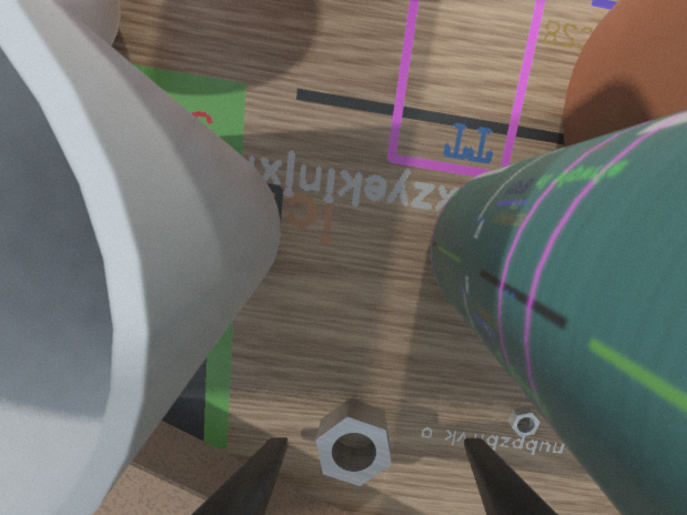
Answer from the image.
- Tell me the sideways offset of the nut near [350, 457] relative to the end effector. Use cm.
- Left 1.0 cm.
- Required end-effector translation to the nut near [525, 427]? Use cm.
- Right 5.9 cm / up 0.3 cm / forward 0.5 cm.
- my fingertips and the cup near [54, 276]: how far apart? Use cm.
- Around 11.4 cm.
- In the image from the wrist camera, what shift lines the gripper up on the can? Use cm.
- Right 2.1 cm / up 7.9 cm.
